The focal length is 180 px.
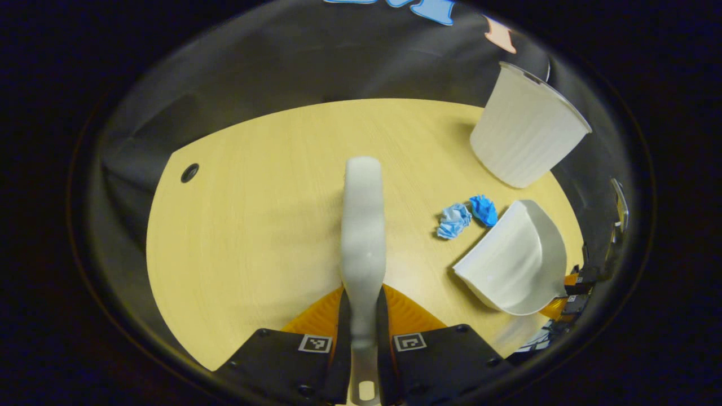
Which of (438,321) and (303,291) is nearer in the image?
(438,321)

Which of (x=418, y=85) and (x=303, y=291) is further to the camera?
(x=418, y=85)

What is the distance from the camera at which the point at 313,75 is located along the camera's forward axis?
13.01 inches

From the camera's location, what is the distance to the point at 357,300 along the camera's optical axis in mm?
114

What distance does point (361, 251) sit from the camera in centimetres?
11.9

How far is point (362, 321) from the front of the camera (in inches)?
4.09

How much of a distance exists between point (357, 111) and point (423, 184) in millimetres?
258

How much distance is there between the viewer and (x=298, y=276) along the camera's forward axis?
0.624 feet

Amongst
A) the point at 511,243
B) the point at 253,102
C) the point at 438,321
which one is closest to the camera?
the point at 438,321

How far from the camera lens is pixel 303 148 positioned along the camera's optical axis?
0.980ft

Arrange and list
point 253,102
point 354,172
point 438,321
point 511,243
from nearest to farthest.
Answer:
point 438,321, point 354,172, point 511,243, point 253,102

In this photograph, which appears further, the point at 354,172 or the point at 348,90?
the point at 348,90

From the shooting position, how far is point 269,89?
322 millimetres

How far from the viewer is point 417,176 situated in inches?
10.91

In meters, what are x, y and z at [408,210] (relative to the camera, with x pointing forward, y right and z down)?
(0.245, 0.067, 0.007)

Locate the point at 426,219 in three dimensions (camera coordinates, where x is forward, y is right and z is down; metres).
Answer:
(0.239, 0.093, 0.021)

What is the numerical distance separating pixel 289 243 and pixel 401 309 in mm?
162

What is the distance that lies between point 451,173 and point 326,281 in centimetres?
27.7

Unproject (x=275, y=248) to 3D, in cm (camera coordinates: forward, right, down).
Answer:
(20.5, -10.7, 6.2)

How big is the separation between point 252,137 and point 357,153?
0.793ft

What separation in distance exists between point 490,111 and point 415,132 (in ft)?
0.57

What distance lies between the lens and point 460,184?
27.4 centimetres

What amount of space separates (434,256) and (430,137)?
27.2 cm
